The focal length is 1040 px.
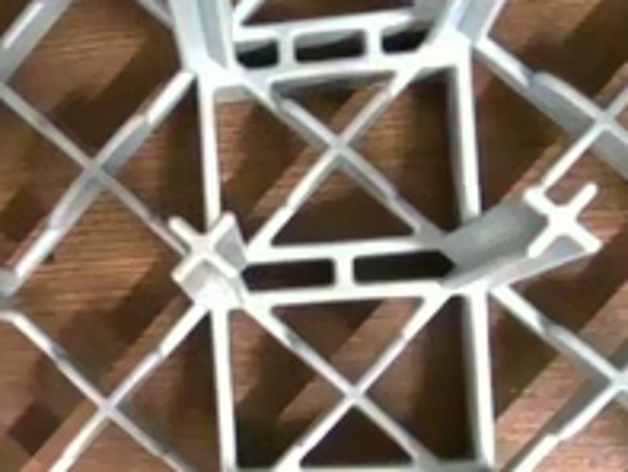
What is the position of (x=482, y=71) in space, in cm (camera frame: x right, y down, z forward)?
(3.6, -3.6, 25.5)

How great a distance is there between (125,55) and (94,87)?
0.036 feet

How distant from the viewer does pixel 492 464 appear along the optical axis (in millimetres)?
233

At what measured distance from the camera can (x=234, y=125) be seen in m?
0.249

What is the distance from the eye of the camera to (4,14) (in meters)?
0.256

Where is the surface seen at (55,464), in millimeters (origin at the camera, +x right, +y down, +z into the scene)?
(-59, 52, 230)

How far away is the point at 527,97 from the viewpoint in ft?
0.797

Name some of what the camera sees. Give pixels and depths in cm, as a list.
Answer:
- dishwasher rack (211, 256): 16.0 cm

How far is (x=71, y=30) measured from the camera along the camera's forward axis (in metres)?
0.256

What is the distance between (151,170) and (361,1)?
61 millimetres

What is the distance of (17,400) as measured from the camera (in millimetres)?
247

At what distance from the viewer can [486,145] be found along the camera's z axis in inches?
10.01

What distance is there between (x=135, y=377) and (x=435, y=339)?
69 mm

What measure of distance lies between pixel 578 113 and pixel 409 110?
1.43 inches

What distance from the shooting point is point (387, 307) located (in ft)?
0.799
